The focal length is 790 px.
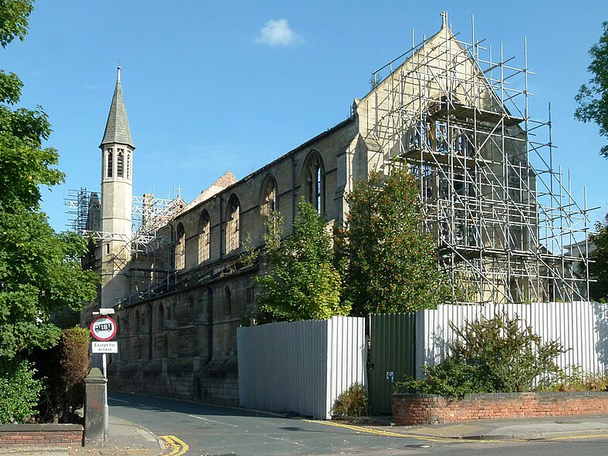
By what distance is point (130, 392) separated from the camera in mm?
47802

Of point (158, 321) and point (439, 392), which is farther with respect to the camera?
point (158, 321)

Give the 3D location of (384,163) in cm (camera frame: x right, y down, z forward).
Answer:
(324, -257, 3178)

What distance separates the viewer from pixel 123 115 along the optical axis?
58.6 meters

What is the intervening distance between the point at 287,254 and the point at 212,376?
9162mm

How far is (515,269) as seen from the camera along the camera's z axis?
31.2 m

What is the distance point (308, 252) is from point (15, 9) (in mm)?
12833

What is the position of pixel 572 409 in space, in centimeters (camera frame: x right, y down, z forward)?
(636, 429, 1871)

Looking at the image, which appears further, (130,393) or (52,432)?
(130,393)

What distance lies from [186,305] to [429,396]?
85.3 feet

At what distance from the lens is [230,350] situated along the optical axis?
3659cm

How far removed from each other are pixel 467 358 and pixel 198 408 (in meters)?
12.9

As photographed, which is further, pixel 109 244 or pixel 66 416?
pixel 109 244

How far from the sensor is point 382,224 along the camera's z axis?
25237 millimetres

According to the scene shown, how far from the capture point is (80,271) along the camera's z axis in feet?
52.5

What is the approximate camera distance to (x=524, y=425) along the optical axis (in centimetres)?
1665

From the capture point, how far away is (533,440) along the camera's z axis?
15.0 metres

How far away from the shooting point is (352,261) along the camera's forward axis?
84.5 ft

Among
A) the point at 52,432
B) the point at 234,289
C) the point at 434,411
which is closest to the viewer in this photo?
the point at 52,432

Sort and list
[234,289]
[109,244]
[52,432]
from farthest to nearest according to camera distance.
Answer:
[109,244] > [234,289] > [52,432]

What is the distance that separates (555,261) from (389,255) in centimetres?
1052

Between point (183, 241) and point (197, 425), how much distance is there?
3358 centimetres

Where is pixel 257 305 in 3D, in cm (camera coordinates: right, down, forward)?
(-168, 277, 2839)
